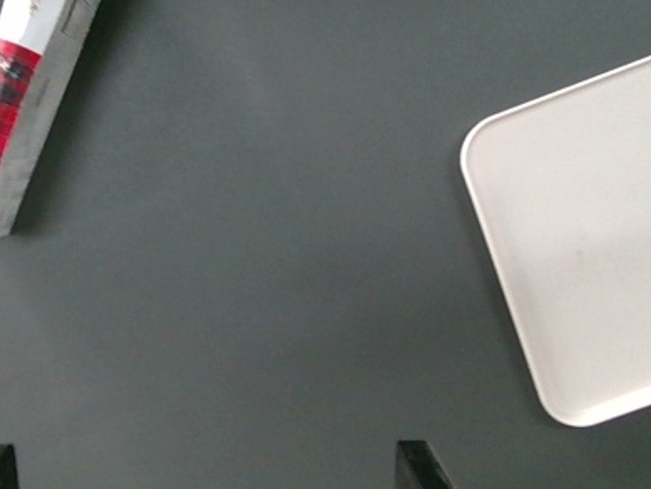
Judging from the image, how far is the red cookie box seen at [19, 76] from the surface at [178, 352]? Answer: 24.7 cm
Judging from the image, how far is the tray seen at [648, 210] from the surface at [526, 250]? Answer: 10.0 cm
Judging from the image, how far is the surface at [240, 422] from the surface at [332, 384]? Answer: 8.3 cm
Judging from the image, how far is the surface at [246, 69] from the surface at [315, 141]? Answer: 7.8 cm
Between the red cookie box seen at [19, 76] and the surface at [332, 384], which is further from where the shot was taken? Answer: The surface at [332, 384]
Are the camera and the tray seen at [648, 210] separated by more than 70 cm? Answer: No
